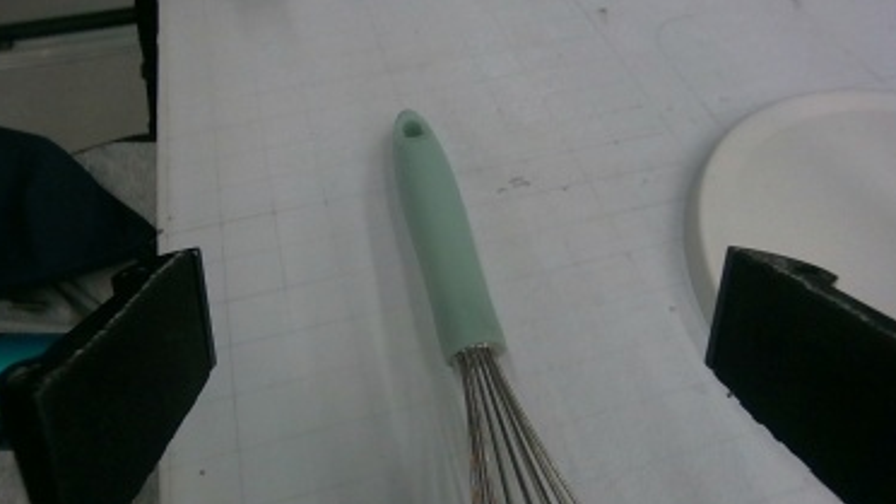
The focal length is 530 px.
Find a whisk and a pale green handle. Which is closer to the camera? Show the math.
Whisk: pixel (521, 493), depth: about 17.0 cm
Pale green handle: pixel (429, 191), depth: about 21.0 cm
Comparison: 17.0 < 21.0
Closer to the camera: whisk
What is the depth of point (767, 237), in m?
0.210
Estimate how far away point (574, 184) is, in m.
0.240
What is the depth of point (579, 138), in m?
0.255
